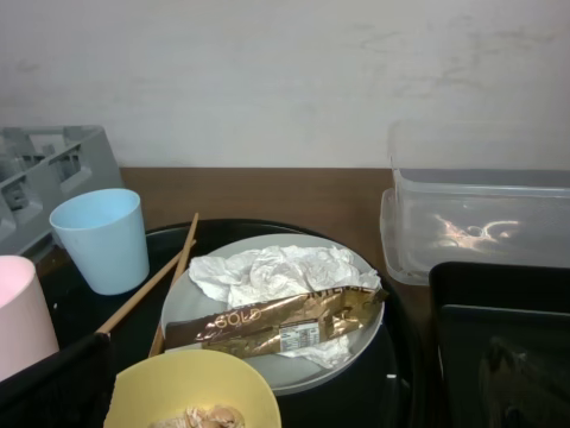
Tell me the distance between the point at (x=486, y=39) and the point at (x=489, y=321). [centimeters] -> 37.9
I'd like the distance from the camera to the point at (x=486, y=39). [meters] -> 0.497
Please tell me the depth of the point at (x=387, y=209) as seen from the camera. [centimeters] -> 48.0
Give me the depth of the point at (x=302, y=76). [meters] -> 0.563
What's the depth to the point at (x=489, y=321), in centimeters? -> 31.6
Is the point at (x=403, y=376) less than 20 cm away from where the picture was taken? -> no
